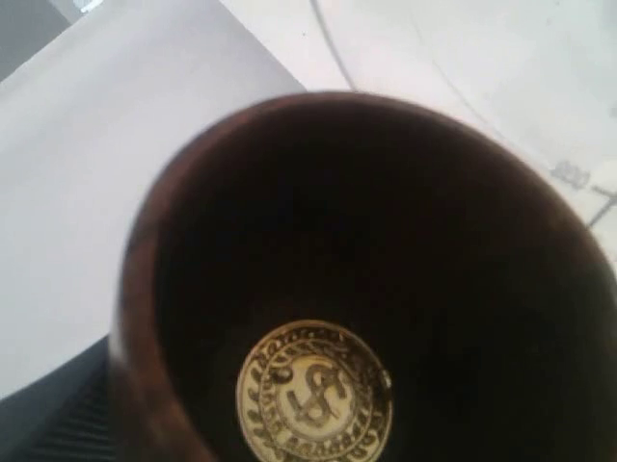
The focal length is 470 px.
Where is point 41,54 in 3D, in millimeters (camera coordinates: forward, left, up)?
(587, 325, 190)

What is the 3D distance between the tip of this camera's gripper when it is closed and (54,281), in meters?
0.509

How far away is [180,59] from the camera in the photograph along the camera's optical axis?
1.953 ft

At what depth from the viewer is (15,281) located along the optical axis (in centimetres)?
53.7

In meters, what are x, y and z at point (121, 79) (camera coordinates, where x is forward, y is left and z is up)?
(0.589, 0.228, 0.161)

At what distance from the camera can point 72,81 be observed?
0.587 metres

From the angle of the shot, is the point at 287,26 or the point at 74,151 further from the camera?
the point at 74,151

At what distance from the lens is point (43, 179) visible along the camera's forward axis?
1.856ft

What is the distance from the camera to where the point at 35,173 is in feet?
1.859

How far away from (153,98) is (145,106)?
0.014 m

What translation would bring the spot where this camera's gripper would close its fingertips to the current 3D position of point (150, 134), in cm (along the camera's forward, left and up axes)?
(46.1, 19.2, 12.4)

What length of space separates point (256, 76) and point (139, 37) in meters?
0.153

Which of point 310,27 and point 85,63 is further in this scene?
point 85,63

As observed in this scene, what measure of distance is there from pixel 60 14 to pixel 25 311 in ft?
1.264

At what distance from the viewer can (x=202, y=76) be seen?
0.594 meters

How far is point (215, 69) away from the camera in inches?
23.47

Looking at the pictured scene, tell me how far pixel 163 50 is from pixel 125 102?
0.264 feet

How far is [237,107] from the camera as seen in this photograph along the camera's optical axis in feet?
1.939

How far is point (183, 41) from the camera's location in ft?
1.962

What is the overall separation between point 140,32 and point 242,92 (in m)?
0.148

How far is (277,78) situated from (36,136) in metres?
0.299

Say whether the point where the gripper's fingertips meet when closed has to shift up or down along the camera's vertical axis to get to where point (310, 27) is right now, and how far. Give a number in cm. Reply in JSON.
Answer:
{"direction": "up", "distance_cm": 19.8}

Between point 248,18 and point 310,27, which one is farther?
point 248,18

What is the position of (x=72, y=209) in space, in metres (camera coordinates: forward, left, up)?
(0.559, 0.274, 0.000)
